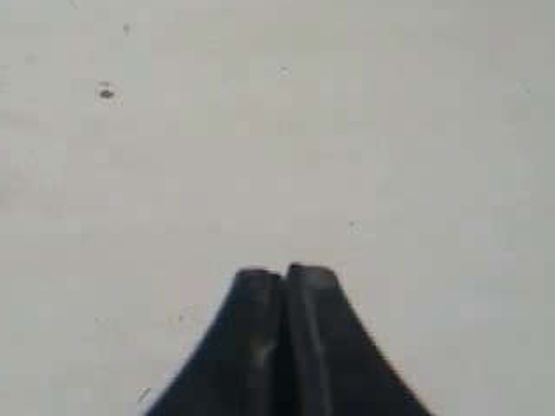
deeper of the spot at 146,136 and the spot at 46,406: The spot at 146,136
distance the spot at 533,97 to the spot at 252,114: 144 mm
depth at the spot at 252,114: 440 mm
